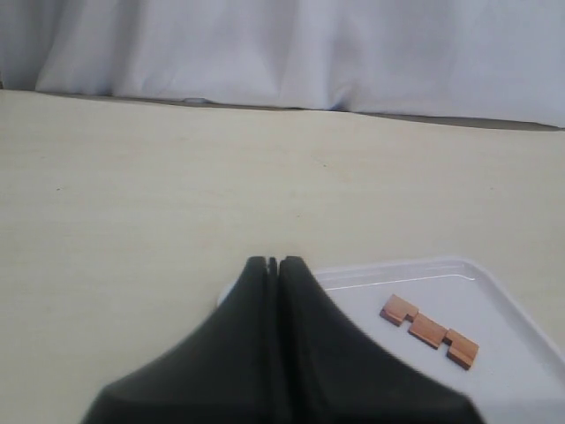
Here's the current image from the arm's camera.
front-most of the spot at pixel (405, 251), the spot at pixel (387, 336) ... The spot at pixel (387, 336).
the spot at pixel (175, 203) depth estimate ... 45 centimeters.
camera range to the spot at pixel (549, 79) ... 69 centimeters.
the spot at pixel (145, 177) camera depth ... 48 centimeters.
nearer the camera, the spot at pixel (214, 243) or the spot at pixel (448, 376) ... The spot at pixel (448, 376).
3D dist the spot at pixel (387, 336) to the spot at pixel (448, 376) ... 5 centimeters.
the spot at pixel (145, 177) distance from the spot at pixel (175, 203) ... 6 centimeters.
